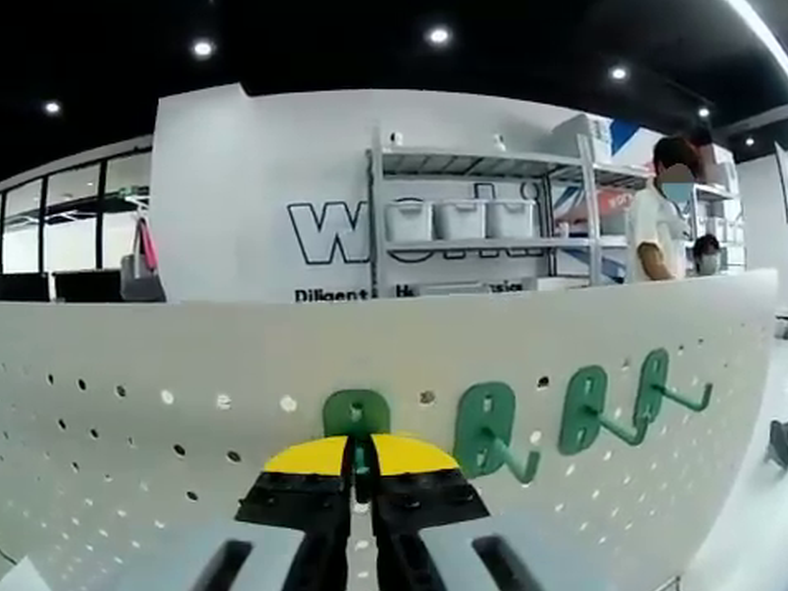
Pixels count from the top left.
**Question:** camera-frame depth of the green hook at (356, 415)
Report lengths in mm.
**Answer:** The green hook at (356, 415) sits about 121 millimetres away.

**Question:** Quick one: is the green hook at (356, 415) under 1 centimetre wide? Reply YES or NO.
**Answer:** NO

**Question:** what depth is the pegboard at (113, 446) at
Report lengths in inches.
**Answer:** Looks like 4.8 inches.

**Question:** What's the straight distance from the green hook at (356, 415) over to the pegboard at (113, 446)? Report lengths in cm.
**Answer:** Straight line: 12.0 centimetres.

